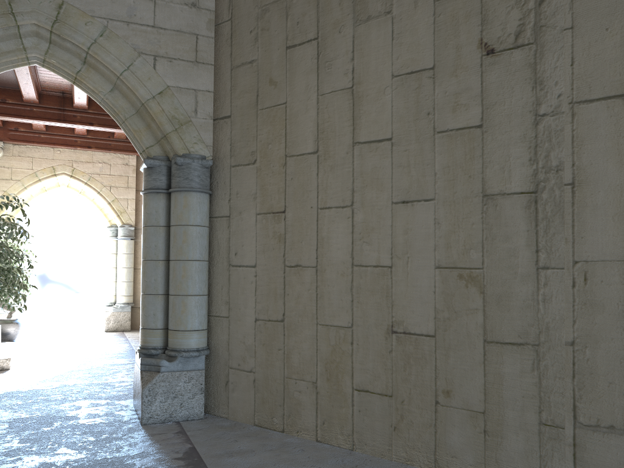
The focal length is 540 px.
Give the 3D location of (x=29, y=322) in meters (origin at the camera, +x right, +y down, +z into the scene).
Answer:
(-5.44, 1.21, 10.40)

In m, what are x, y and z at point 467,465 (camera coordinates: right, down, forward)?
(0.74, 0.98, 2.57)

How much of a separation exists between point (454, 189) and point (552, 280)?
2.07ft

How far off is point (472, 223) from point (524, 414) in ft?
2.95

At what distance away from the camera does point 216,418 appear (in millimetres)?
3603

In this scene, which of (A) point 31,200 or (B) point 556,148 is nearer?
(B) point 556,148

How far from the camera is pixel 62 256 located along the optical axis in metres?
10.3

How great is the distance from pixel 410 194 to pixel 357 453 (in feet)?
4.67

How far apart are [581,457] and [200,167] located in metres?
2.73

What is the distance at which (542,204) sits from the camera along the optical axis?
2392 mm

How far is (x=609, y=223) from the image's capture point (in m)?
2.23

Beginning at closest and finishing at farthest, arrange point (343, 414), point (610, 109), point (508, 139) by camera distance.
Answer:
point (610, 109) → point (508, 139) → point (343, 414)

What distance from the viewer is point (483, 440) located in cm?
253

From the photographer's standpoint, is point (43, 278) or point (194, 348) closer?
point (194, 348)

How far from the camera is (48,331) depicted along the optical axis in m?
8.75

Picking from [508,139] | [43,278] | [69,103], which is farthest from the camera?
[43,278]

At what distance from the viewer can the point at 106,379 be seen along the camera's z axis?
4.88 m

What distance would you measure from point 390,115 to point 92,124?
18.5 ft

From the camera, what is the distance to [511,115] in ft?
8.16

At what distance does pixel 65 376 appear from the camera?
499cm

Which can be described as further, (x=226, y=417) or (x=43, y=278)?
(x=43, y=278)

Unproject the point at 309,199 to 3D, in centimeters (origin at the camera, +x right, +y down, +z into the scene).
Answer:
(-2, -36, 322)

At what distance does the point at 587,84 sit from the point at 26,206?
8.45 metres
